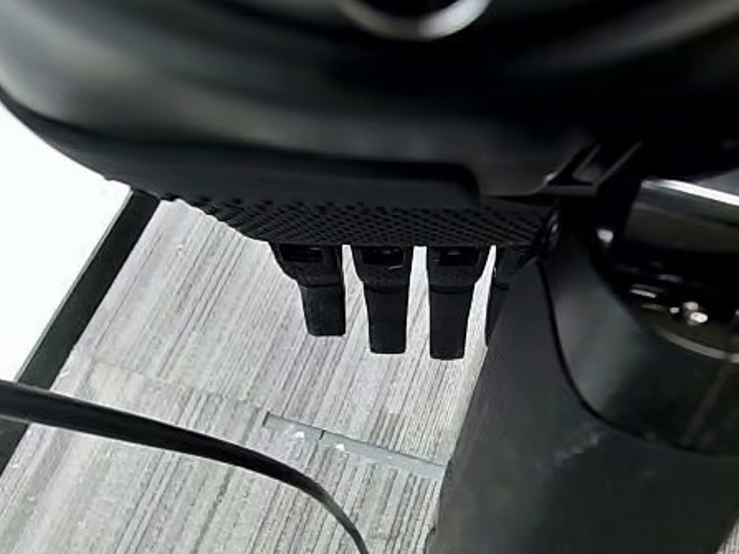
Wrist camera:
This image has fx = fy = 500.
pixel (204, 179) distance to camera	67 mm
pixel (184, 169) camera distance	65 mm
closest to lens, pixel (490, 483) or pixel (172, 253)	Pixel (490, 483)
Distance (pixel (690, 238), pixel (490, 483))	39 mm
depth reading for pixel (440, 549)	73 mm
pixel (386, 212) → pixel (440, 549) length	52 mm
farther from lens, pixel (690, 238) or pixel (386, 212)	Pixel (386, 212)
